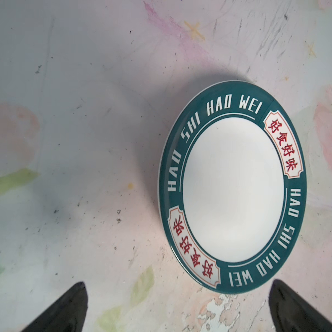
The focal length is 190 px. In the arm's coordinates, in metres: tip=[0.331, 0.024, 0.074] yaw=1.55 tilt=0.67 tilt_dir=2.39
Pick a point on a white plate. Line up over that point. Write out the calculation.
White plate: at (232, 186)
Spot straight below the gripper: (137, 249)
Gap right in the picture ≈ 0.098 m
Gap up in the picture ≈ 0.047 m
Picture right, in the arm's axes = (cos(yaw), sin(yaw)) = (cos(1.55), sin(1.55)) = (0.021, 1.000)
Picture up, in the arm's axes = (-sin(yaw), cos(yaw)) = (-1.000, 0.021)
Move = gap right * picture right + gap up * picture up = 0.098 * (0.021, 1.000) + 0.047 * (-1.000, 0.021) = (-0.045, 0.099) m
Goal = tip + move = (0.331, 0.024) + (-0.045, 0.099) = (0.286, 0.123) m
Length of the move = sqrt((-0.045)^2 + 0.099^2) = 0.109 m
Lined up before the move (within 0.02 m)? 0.109 >= 0.02, so no
